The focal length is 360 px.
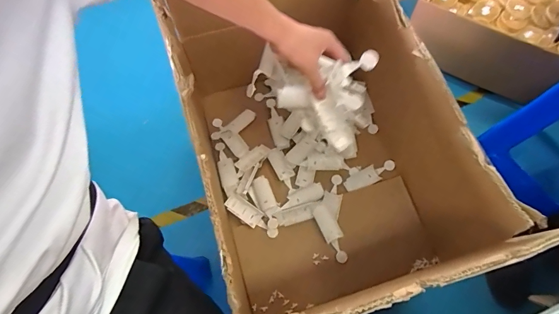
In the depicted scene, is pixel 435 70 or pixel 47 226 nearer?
pixel 47 226

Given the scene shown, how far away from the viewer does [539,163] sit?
45.36 inches

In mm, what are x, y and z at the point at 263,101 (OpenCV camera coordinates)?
(-43, -148, 947)

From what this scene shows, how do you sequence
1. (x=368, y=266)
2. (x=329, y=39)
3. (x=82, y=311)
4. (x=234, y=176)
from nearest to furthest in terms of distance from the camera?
1. (x=82, y=311)
2. (x=329, y=39)
3. (x=368, y=266)
4. (x=234, y=176)

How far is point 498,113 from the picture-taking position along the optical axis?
1239mm

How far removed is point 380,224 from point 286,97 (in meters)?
0.400

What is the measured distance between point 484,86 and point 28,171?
131.6 cm

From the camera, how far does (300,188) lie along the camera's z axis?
0.847m

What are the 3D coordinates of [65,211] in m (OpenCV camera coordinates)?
(-0.181, 0.046, 0.303)

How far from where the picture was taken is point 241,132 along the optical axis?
905 millimetres

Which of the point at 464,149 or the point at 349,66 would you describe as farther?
the point at 349,66

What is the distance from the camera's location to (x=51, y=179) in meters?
0.296

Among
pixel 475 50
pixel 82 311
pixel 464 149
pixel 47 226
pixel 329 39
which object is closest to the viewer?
pixel 47 226

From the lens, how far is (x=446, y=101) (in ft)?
1.573

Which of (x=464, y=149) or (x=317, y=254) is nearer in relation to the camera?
(x=464, y=149)

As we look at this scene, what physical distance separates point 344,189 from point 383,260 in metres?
0.181

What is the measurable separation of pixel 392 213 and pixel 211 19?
57.2cm

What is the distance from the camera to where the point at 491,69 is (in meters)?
1.171

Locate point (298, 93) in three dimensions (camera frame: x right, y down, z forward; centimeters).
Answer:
(3.1, -10.1, 57.0)

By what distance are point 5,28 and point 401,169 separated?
779 mm

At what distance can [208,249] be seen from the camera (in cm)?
104.0

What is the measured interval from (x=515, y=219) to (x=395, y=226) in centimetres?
38.3

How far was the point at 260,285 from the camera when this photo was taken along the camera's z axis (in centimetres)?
76.5
